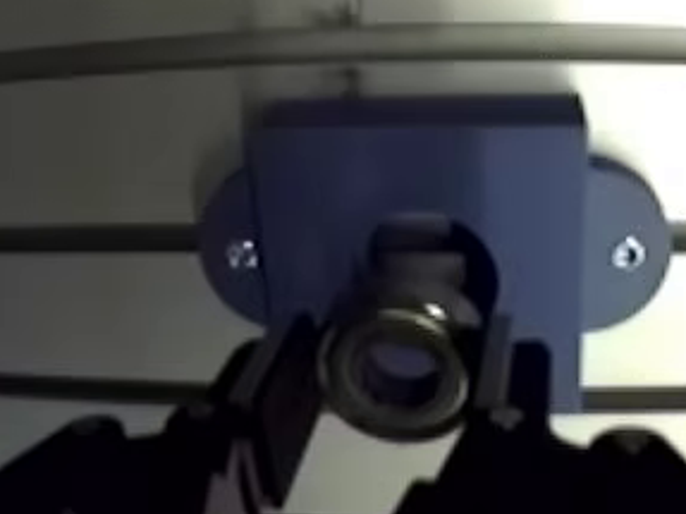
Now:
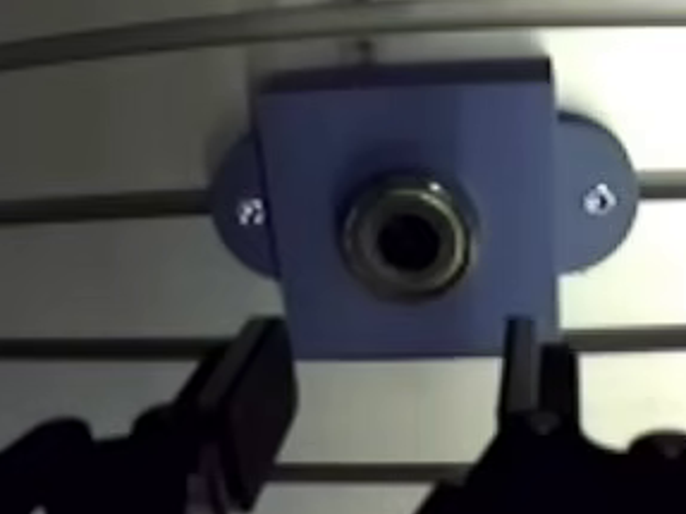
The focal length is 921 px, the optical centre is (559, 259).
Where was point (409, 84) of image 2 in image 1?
[400, 124]
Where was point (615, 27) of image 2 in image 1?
[631, 64]
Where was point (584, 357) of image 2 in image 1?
[581, 417]
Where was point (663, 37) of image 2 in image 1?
[683, 76]
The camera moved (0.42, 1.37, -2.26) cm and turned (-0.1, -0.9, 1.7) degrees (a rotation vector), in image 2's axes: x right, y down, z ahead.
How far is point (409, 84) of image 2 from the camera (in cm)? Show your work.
Same point in image 1: (400, 124)
Lens distortion: small
With the camera's turn undone = (400, 124) rotated by (0.1, 0.9, -1.7) degrees = (411, 127)
Disparity in y = 127 - 84 = 43 px
Pixels from centre = 127 - 259 = -132 px
Depth = (focal length * move down - pixels from centre * move ahead) / disparity = (921 * 1.37 - (-132) * (-2.26)) / 43 = (1261.77 - 298.32) / 43 = 963.45 / 43 = 22.4 cm
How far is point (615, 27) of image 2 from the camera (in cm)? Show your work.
Same point in image 1: (631, 64)
Lens distortion: small
With the camera's turn undone = (631, 64) rotated by (0.1, 0.9, -1.7) degrees = (640, 60)
Disparity in y = 60 - 27 = 33 px
Pixels from centre = 60 - 259 = -199 px
Depth = (focal length * move down - pixels from centre * move ahead) / disparity = (921 * 1.37 - (-199) * (-2.26)) / 33 = (1261.77 - 449.74) / 33 = 812.03 / 33 = 24.6 cm
